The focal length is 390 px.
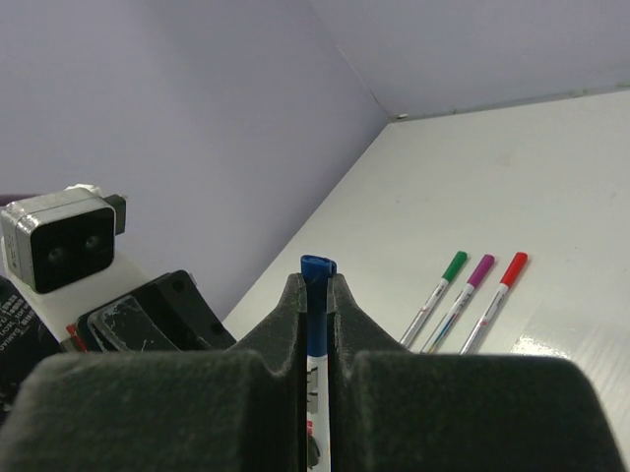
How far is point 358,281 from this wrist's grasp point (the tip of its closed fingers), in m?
0.431

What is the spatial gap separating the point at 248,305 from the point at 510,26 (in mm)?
634

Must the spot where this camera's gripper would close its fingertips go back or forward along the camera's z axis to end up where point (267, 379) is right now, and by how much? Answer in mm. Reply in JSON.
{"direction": "back", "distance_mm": 107}

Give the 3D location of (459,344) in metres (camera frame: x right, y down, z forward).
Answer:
(0.141, 0.106, 0.395)

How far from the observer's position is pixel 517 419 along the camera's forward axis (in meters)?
0.031

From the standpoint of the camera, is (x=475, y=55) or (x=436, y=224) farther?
(x=475, y=55)

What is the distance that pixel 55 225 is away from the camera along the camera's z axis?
0.175 meters

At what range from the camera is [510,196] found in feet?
1.589

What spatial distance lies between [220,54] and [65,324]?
2.185ft

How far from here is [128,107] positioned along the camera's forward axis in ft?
2.185

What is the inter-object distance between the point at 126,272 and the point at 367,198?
553mm

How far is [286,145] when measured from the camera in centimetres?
81.5

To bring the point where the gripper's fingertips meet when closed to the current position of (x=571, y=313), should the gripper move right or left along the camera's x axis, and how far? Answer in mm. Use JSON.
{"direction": "right", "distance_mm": 225}

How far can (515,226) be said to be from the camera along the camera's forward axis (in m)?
0.448

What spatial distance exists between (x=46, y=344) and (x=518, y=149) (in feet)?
1.858

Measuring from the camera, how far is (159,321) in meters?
0.200

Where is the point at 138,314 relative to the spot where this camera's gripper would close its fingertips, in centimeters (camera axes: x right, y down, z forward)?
(-9.1, 2.1, 4.4)

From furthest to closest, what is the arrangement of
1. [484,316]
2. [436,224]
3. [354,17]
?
[354,17]
[436,224]
[484,316]

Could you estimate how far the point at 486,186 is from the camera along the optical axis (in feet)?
1.729

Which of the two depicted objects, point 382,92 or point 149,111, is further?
point 382,92

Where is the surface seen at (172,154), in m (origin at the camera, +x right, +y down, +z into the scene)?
(-0.276, -0.160, 0.714)

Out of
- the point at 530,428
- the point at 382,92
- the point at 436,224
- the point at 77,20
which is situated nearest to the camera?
the point at 530,428

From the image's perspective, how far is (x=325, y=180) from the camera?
2.862 ft

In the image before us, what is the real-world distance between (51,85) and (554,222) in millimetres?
746

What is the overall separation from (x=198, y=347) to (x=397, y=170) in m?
0.585

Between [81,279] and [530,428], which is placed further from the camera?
[81,279]

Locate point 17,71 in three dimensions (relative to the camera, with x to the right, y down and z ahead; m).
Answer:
(-0.466, -0.260, 0.585)
